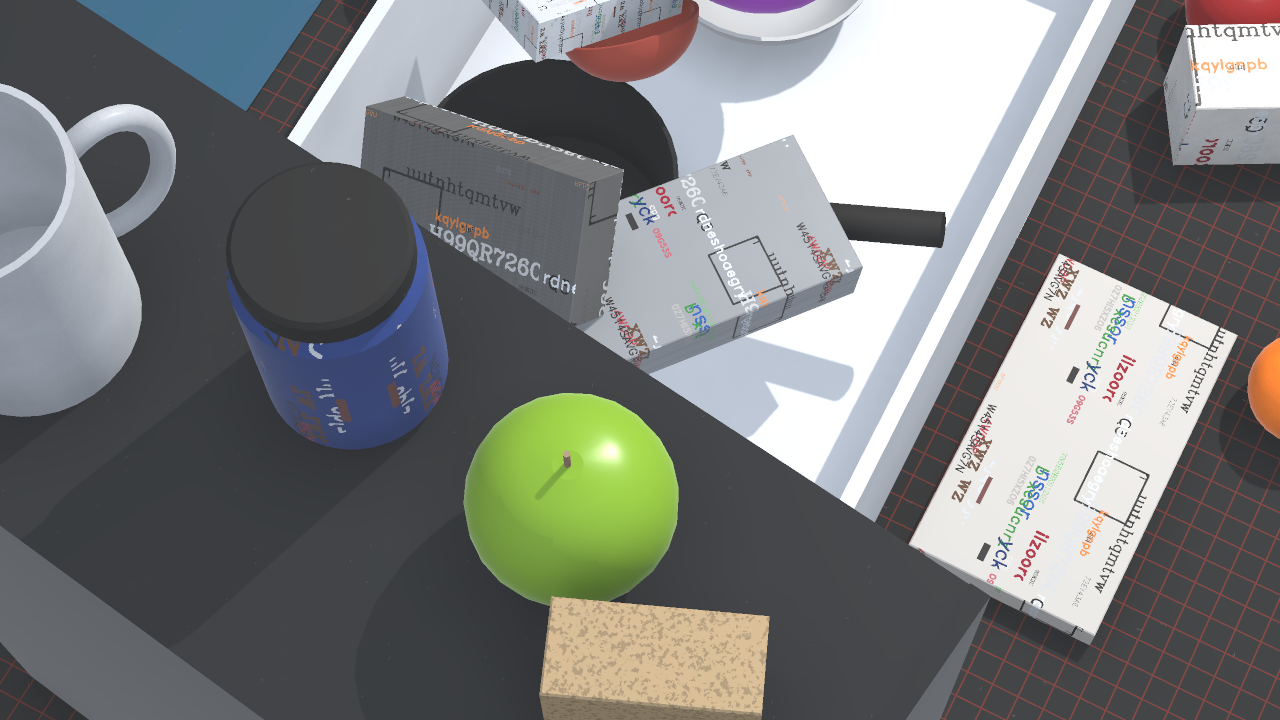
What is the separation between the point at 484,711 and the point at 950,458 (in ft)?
2.214

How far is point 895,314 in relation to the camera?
4.961ft

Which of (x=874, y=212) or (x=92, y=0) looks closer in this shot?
(x=874, y=212)

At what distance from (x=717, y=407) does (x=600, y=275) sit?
17.8cm

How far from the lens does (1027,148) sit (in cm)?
137.1

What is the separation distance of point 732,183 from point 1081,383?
26.5 cm

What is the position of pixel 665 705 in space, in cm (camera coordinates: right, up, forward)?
(0.9, -11.7, 78.6)

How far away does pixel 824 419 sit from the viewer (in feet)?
4.865

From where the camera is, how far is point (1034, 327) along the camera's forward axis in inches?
58.59

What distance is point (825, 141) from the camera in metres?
1.565

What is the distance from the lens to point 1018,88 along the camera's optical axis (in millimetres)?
1580

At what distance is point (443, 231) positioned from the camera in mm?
1368

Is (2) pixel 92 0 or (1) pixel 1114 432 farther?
(2) pixel 92 0

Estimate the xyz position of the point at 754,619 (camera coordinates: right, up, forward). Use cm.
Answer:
(3.9, -8.9, 79.7)

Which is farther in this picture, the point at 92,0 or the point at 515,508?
the point at 92,0

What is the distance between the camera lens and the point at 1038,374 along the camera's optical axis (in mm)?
1475

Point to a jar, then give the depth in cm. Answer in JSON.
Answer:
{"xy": [337, 304], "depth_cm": 79.7}

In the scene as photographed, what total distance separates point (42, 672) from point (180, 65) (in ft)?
4.199
